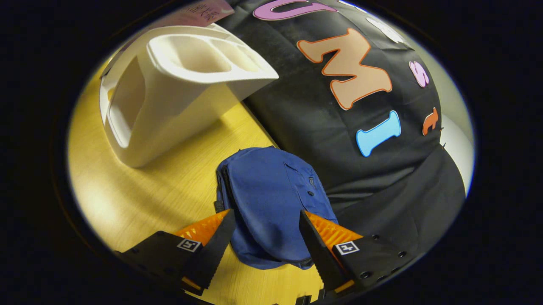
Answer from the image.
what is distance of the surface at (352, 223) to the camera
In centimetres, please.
The surface at (352, 223) lies at roughly 63.0 centimetres from the camera.
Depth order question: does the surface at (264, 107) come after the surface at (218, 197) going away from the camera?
yes
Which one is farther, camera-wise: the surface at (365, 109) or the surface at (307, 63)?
Comparing how far the surface at (365, 109) and the surface at (307, 63) are from the camera, the farther is the surface at (365, 109).
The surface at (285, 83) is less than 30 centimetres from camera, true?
no
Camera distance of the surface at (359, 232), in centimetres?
Seen from the camera, the surface at (359, 232) lies at a depth of 55.2 centimetres.
